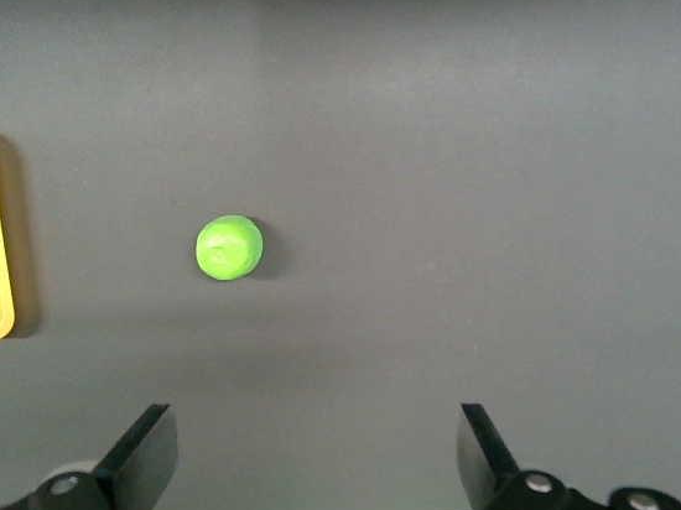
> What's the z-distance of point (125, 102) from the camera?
About 56.7 centimeters from the camera.
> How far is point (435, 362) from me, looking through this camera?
About 62.0 centimeters.
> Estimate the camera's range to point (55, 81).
About 56.5 centimeters from the camera.
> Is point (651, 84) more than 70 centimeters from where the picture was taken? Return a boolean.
false
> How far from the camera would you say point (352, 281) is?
About 60.2 centimeters.
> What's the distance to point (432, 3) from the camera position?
Its depth is about 53.4 centimeters.
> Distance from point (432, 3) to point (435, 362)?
My estimate is 43.1 centimeters.
